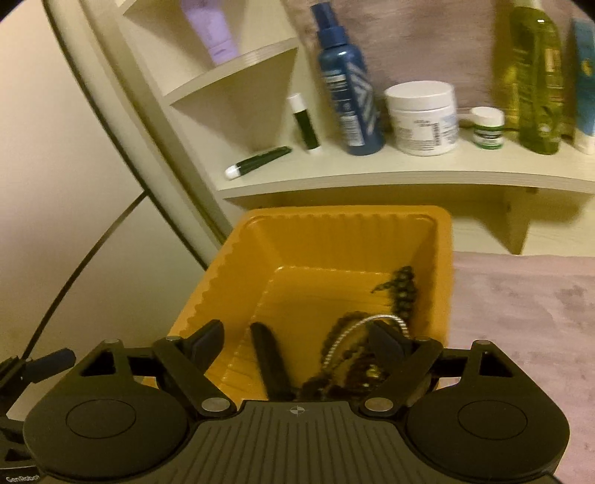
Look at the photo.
Prompt: Between the spot at pixel column 132, row 161 and the orange ribbed tray at column 443, row 260, what's the distance, in centimetres? Return JSON.
Response: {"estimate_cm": 47.5}

Prompt: What's the depth to the spot at pixel column 304, row 259, in centimetres? Return JSON.
Response: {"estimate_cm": 29.8}

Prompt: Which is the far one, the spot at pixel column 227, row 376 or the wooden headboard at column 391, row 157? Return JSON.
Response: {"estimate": null}

Prompt: How far do you reckon the spot at pixel column 286, row 353 is from the black bar at column 270, row 366, in centimetres? Return JSON.
Response: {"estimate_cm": 2.6}

